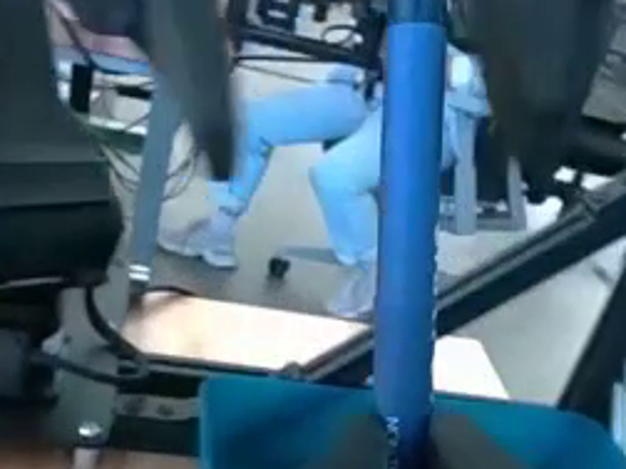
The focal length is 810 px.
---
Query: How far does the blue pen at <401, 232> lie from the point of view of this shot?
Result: 4 in
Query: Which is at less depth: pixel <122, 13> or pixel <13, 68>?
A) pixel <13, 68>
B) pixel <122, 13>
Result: B)
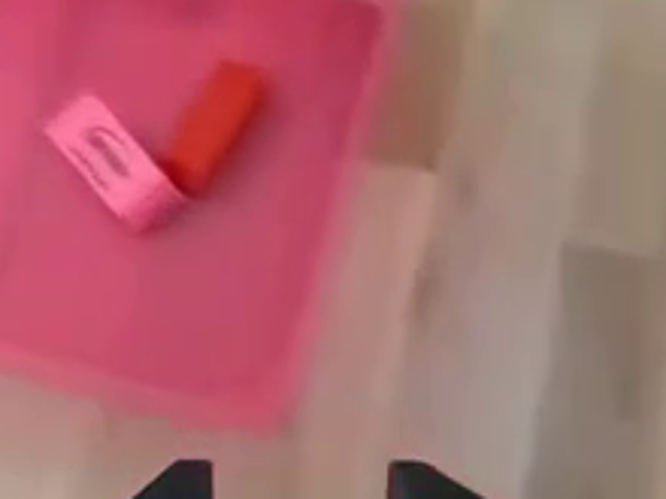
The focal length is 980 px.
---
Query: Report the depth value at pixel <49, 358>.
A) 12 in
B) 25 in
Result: A)
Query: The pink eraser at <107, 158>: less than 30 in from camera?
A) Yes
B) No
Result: A)
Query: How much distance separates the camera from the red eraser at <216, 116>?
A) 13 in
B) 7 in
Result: A)
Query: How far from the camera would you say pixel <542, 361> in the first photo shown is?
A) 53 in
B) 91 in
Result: B)
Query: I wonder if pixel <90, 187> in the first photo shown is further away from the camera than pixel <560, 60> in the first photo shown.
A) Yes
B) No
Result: A)
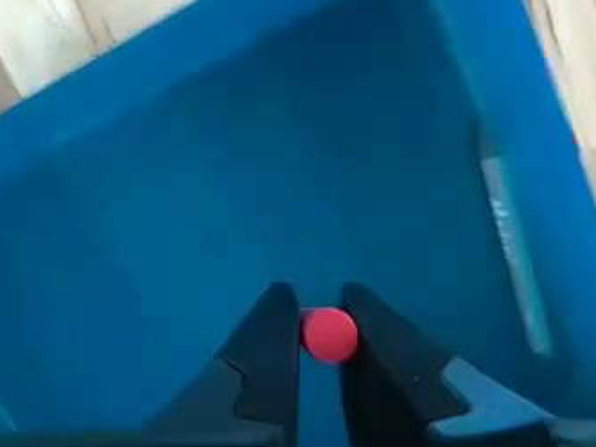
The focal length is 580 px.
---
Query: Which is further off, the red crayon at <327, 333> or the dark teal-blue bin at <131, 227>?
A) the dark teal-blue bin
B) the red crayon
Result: A)
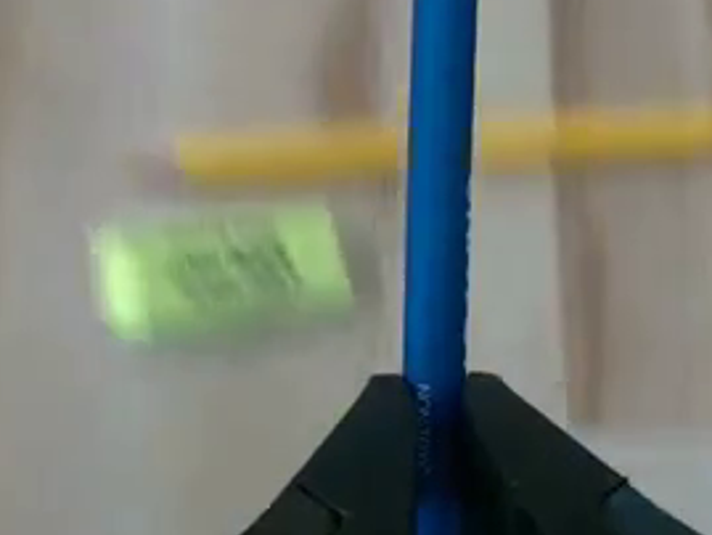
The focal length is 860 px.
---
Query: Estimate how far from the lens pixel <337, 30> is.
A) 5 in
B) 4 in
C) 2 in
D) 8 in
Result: D)
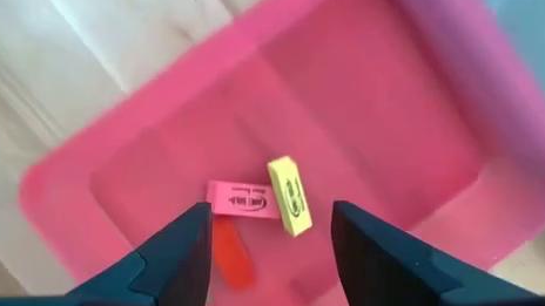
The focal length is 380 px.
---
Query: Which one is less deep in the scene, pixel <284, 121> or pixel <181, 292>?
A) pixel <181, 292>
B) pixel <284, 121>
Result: A)
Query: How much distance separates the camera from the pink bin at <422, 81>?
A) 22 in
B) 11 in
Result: B)
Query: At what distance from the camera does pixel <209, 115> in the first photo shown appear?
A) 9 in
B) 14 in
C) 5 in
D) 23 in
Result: C)
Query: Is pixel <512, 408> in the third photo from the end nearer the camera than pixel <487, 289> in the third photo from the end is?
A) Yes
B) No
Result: A)
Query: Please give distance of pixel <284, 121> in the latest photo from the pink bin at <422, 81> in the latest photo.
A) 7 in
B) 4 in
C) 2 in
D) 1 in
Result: B)
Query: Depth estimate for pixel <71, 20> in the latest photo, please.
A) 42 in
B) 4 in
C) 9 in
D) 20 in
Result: C)
